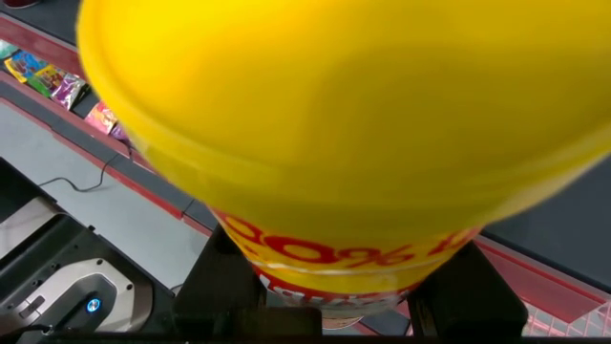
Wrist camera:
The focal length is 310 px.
At what distance from the camera does point (179, 246) appear? In cm, please. Leave out the unit.
125
Depth estimate for point (575, 187), please. In cm, please. Leave out the unit.
27
is point (557, 225) nearer to camera compared to point (185, 250)
Return a boolean.
True
Estimate how far from the lens point (17, 17) is. In cm, please. Leave out the unit.
50
what is distance of point (192, 229) to the camera
In cm, please. Leave out the unit.
126
How far does point (28, 45) lie from the point of view of this shot? In cm, please. Leave out the unit.
50
Please give distance of point (575, 187) from point (557, 225). In cm, please. Leave out the unit.
4
Let me check the distance from point (179, 246) to point (185, 250). In cm, please. Leave out the unit.
3
